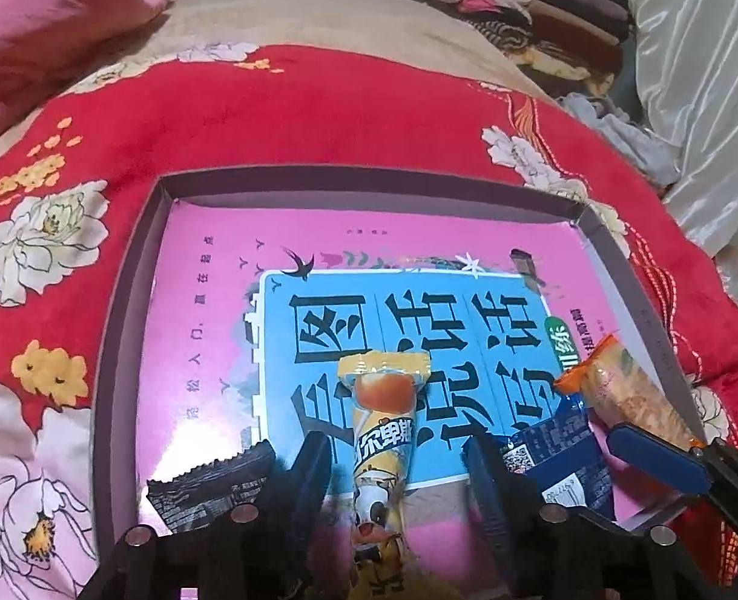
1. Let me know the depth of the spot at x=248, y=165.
19.7 cm
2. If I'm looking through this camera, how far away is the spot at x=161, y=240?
18.0 cm
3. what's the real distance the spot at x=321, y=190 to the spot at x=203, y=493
17.5 cm
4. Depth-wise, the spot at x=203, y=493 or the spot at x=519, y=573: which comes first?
the spot at x=519, y=573
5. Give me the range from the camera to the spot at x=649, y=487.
14.7 cm
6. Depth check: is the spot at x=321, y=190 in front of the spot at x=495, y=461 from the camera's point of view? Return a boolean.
false
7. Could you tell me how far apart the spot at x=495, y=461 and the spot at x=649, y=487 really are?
14.1 cm
